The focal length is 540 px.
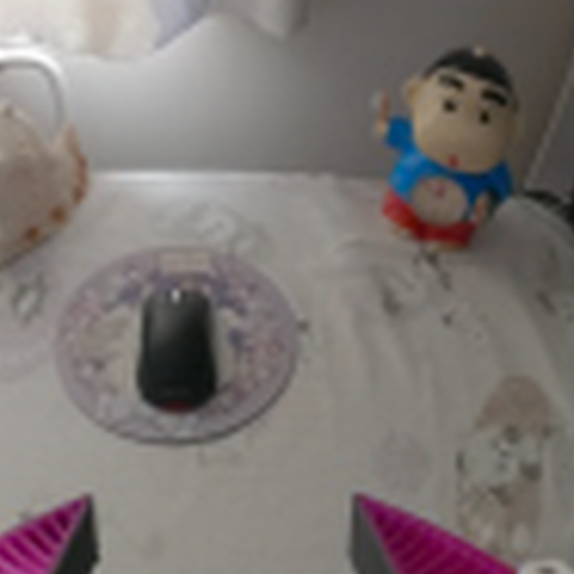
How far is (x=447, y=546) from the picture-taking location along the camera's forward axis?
0.118 m

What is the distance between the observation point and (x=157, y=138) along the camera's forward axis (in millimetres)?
882

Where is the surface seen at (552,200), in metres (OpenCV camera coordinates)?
(0.379, -0.123, 0.695)

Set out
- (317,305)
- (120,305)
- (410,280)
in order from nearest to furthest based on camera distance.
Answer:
(120,305) → (317,305) → (410,280)

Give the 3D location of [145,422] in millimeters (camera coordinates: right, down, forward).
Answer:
(-117, 113, 430)

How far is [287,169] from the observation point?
946mm

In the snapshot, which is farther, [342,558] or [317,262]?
[317,262]

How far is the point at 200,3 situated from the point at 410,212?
1.377ft

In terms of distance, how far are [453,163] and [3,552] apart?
19.81 inches

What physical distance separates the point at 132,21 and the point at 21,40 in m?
0.207

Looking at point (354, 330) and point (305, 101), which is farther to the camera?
point (305, 101)

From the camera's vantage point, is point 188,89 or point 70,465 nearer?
point 70,465

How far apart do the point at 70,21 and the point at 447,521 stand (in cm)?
72.8

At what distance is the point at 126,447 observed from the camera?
41.3 cm

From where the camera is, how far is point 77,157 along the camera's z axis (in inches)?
24.51

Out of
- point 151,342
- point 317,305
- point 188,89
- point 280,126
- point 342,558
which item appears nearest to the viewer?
point 342,558

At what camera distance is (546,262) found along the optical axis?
0.629 m

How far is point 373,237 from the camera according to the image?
61.5 cm

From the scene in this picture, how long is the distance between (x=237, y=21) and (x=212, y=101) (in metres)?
0.146

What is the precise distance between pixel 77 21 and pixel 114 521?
24.21 inches

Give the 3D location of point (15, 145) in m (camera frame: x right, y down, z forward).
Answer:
(-0.272, -0.147, 0.486)

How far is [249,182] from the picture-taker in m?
0.663

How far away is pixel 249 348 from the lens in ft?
1.623
